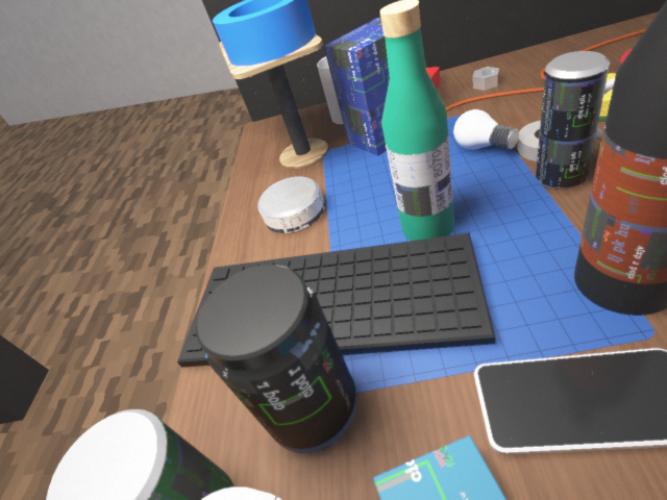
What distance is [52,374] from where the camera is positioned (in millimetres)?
1498

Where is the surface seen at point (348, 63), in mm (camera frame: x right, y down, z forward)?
(20, -243, 533)

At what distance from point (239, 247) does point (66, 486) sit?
1.097 ft

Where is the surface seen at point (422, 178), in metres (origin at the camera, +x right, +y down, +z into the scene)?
(0.086, -0.069, 0.395)

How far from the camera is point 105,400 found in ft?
4.43

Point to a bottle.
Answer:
(416, 129)

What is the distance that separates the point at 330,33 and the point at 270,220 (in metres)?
0.50

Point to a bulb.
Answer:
[483,131]

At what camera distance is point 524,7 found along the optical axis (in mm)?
797

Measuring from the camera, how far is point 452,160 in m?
0.55

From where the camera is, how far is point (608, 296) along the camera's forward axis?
13.21 inches

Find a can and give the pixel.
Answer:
(570, 118)

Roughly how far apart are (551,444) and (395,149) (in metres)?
0.27

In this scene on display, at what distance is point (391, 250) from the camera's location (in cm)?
44.1

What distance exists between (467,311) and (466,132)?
0.27 m

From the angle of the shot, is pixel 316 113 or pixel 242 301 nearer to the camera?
pixel 242 301

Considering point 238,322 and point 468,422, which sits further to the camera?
point 468,422

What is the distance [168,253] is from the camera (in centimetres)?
185.9

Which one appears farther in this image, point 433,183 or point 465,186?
point 465,186

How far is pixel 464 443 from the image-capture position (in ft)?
0.91

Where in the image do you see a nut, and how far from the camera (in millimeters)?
[486, 78], 658 millimeters
